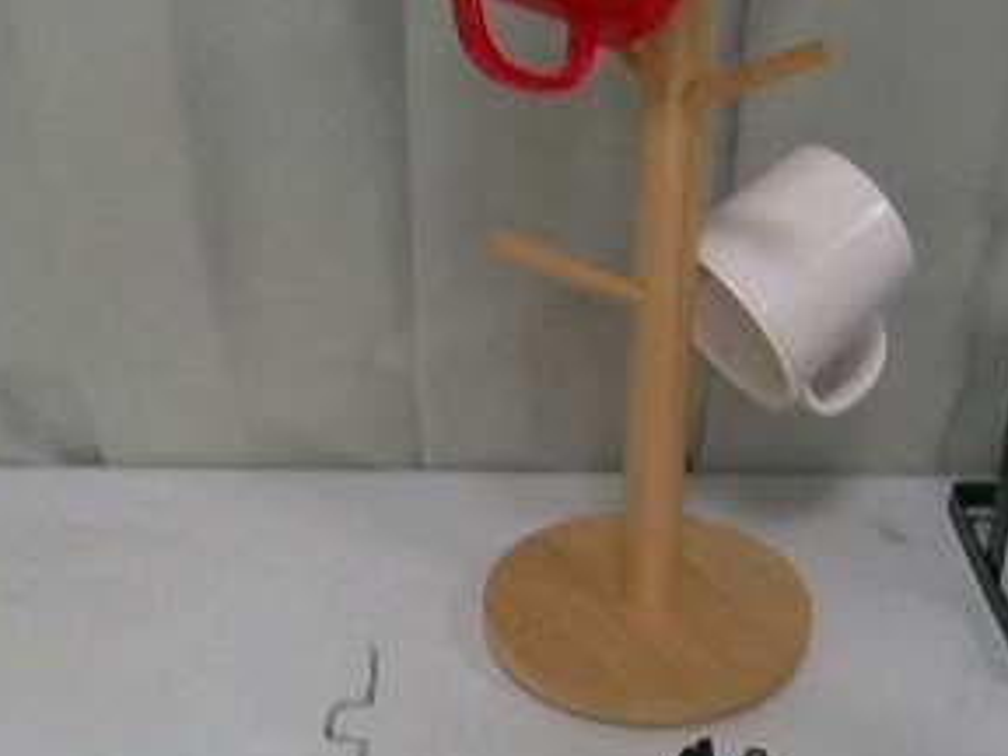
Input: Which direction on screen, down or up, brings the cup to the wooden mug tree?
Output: Down.
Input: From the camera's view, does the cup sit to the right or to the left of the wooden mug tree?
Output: Right.
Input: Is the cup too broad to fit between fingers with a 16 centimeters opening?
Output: No.
